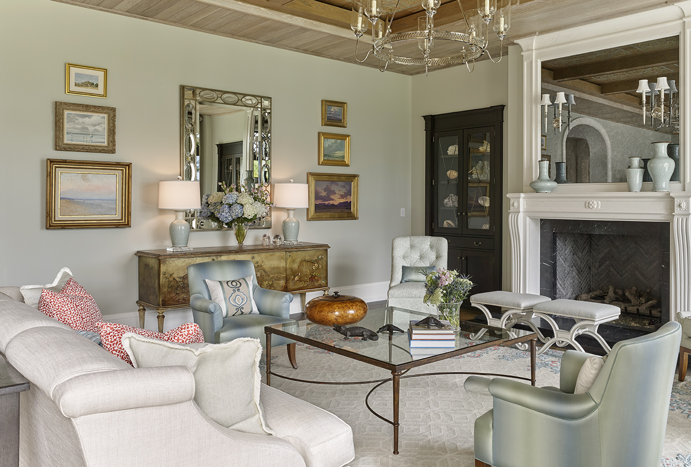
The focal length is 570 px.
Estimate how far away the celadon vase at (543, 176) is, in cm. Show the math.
Edge pixels: (543, 159), (543, 192)
Real span: about 31.3 cm
Span in pixels = 192 - 159 = 33 px
Depth = focal length * real span / span in pixels = 570 * 31.3 / 33 = 540.6 cm
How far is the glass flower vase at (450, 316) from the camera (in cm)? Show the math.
Edge pixels: (455, 302), (455, 331)
Real span: about 17.3 cm
Span in pixels = 331 - 302 = 29 px
Depth = focal length * real span / span in pixels = 570 * 17.3 / 29 = 340.0 cm
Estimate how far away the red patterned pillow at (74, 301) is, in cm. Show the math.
Edge pixels: (42, 289), (103, 320)
Real span: about 33.1 cm
Span in pixels = sqrt((103 - 42)^2 + (320 - 289)^2) = 68 px
Depth = focal length * real span / span in pixels = 570 * 33.1 / 68 = 277.5 cm
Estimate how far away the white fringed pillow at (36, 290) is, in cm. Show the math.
Edge pixels: (23, 297), (72, 275)
Real span: about 28.0 cm
Span in pixels = sqrt((72 - 23)^2 + (297 - 275)^2) = 54 px
Depth = focal length * real span / span in pixels = 570 * 28.0 / 54 = 295.6 cm
